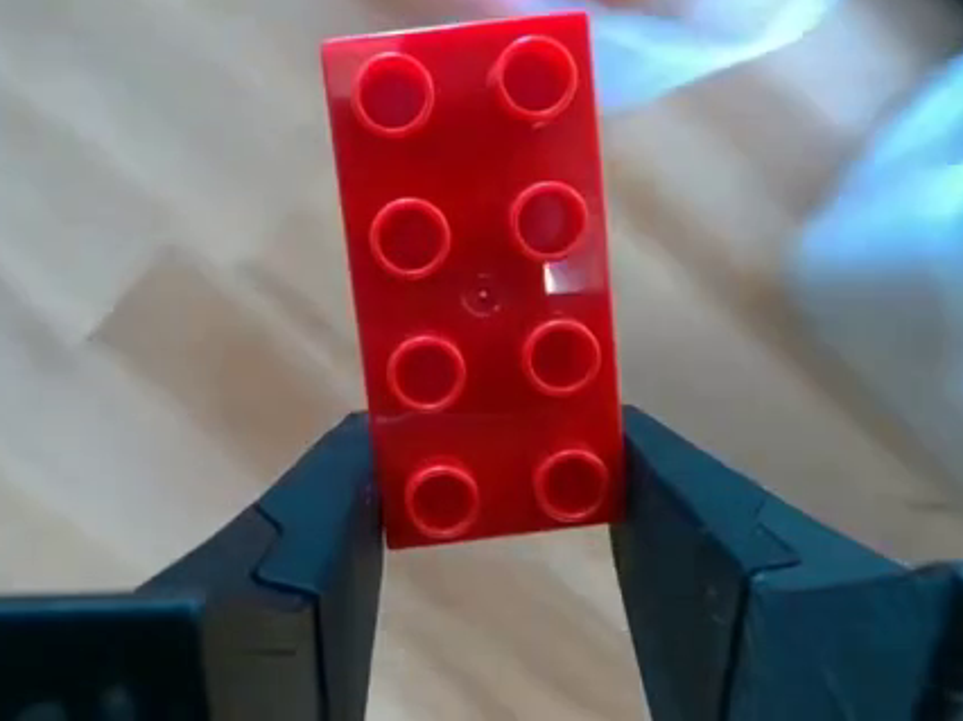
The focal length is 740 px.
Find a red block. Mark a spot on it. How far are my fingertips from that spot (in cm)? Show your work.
Where the fingertips would meet: at (490, 442), depth ≈ 10.9 cm
Red block: at (462, 100), depth ≈ 8.5 cm
Forward = object depth − fingertip depth = 8.5 − 10.9 = -2.4 cm
Right of the fingertips ≈ -0.6 cm
Down from the fingertips ≈ -4.3 cm
Distance = √(forward² + right² + down²) = √((-2.4)² + (-0.6)² + (-4.3)²) = 5.0 cm
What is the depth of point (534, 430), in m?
0.088
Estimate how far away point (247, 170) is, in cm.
22.6
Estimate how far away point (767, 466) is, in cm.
24.8
